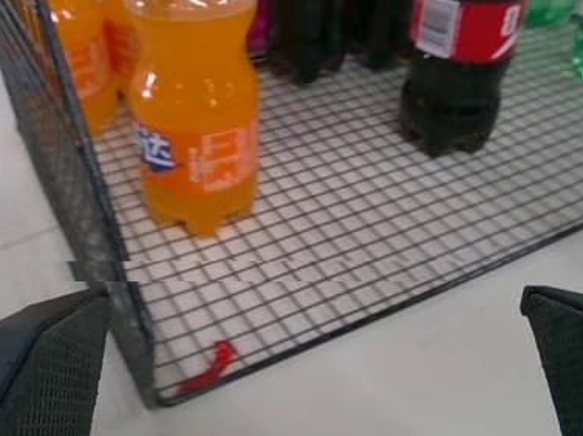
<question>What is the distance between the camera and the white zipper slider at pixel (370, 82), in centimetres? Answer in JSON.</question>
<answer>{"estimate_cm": null}</answer>
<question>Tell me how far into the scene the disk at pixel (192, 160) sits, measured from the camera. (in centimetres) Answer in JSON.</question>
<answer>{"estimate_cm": null}</answer>
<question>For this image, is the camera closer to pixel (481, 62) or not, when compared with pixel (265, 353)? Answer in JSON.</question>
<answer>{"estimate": false}</answer>
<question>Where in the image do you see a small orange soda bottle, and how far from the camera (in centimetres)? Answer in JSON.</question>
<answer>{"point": [194, 57], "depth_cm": 26.8}</answer>
